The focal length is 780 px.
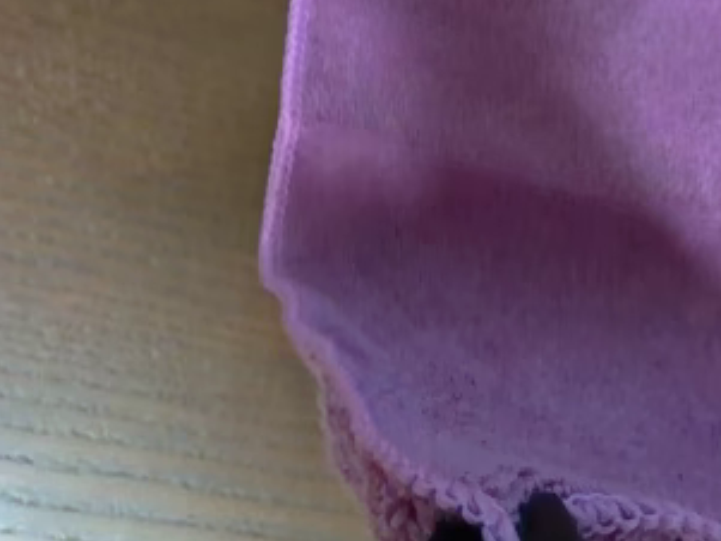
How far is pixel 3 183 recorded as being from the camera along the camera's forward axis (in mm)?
184

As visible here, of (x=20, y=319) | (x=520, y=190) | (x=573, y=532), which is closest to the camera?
(x=573, y=532)

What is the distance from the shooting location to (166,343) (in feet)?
0.62

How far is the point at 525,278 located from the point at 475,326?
0.02 m

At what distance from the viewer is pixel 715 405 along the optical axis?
0.676 feet

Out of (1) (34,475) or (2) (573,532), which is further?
(1) (34,475)

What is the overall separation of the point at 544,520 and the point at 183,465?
0.410 feet

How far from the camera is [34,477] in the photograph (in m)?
0.18

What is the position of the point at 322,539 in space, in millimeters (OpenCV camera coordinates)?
(-9, 66, 195)

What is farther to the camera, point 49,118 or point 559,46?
point 559,46

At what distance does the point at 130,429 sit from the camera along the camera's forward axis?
0.617 ft

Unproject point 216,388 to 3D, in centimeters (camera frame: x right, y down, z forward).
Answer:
(-3.3, 2.8, 19.2)

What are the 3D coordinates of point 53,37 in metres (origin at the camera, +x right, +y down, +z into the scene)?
(-0.067, -0.052, 0.187)

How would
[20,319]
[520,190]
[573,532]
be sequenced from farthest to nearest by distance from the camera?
[520,190] > [20,319] > [573,532]

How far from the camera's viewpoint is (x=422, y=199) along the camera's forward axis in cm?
20.3

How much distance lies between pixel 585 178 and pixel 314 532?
11.7 centimetres

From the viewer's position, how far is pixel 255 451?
193 millimetres

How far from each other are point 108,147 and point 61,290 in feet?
0.11

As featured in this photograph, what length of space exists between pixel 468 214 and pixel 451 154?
0.02m

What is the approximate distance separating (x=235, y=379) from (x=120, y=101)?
69 mm

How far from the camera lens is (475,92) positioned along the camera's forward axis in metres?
0.21

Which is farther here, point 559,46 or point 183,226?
point 559,46

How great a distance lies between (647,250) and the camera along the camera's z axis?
0.22m
